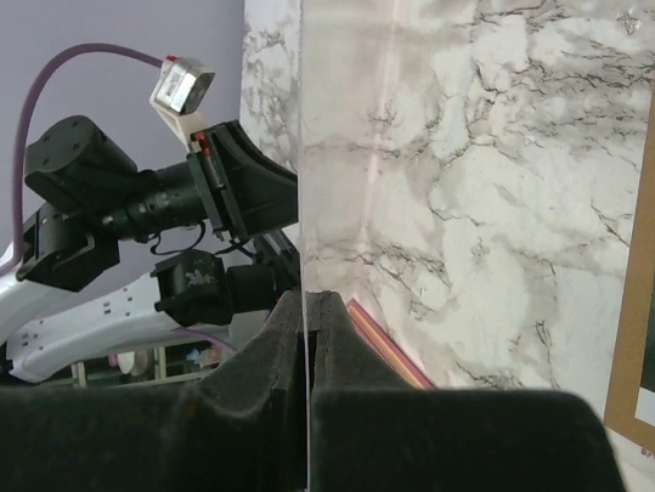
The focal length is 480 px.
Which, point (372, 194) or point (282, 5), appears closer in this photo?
point (372, 194)

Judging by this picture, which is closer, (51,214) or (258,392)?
(258,392)

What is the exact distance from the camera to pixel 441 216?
0.32 metres

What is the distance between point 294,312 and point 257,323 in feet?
2.07

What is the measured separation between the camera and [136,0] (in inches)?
26.67

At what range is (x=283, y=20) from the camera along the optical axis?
0.55 meters

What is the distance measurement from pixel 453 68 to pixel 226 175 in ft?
0.65

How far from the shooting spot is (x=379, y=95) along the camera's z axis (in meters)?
0.38

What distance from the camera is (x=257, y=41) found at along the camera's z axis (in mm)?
653

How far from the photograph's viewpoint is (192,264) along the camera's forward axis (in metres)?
0.58

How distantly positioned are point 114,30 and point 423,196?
581 mm

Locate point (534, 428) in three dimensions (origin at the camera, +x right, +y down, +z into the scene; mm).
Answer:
(14, 12, 32)

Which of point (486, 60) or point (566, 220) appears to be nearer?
point (566, 220)

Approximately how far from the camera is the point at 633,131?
198 millimetres

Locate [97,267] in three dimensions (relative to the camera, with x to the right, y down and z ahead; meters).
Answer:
(-0.217, 0.021, 0.452)

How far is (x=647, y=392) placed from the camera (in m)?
0.20

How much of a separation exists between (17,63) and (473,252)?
0.68 metres

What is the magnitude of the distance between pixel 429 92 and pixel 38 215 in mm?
372

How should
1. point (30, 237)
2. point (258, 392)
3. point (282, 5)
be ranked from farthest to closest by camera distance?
point (282, 5)
point (30, 237)
point (258, 392)

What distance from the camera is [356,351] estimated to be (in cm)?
9.3

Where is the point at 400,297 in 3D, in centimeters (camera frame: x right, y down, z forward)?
(5.8, 4.0, 37.8)

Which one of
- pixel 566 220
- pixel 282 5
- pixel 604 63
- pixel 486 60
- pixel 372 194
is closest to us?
pixel 604 63

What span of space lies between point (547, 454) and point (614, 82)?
223 mm
